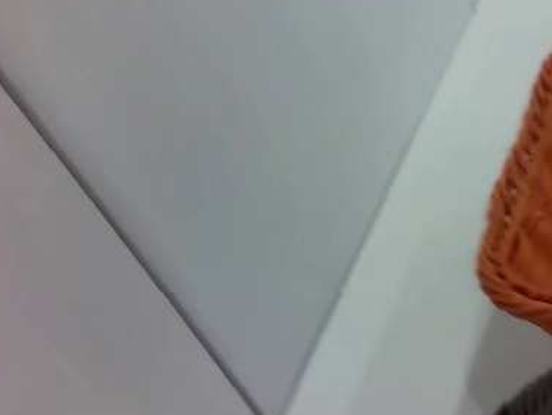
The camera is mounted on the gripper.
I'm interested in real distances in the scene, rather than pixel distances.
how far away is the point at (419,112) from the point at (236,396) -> 29.8 cm
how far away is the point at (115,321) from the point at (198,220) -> 7.8 cm
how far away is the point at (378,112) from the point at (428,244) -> 11.1 cm
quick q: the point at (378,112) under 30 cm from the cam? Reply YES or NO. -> NO
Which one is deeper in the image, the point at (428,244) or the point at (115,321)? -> The point at (428,244)
